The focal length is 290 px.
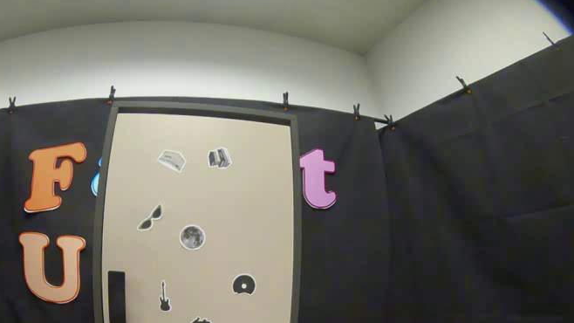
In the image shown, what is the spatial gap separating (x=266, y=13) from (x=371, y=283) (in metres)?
2.053

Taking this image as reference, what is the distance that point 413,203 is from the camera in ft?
3.829

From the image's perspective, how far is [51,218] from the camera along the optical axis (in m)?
0.739

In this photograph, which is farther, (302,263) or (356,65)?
(356,65)

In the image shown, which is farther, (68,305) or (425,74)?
(425,74)

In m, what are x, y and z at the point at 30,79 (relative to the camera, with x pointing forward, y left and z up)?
(1.144, 1.440, 0.707)

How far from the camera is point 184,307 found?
38.8 centimetres

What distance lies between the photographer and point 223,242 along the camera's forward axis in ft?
1.502

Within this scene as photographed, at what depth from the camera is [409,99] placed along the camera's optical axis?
71.22 inches

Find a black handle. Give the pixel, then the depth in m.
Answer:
(116, 305), 0.324 m

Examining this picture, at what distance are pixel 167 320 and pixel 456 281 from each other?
102.8cm

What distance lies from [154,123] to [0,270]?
36.84 inches

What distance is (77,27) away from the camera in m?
1.427

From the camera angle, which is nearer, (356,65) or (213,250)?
(213,250)

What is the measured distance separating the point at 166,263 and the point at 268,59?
175.8cm

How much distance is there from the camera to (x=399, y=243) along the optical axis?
112.2 cm

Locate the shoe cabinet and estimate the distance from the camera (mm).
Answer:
(201, 185), 482 mm

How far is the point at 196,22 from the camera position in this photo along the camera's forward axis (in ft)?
6.037

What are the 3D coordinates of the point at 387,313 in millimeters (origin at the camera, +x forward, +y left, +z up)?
(1009, -475, -694)
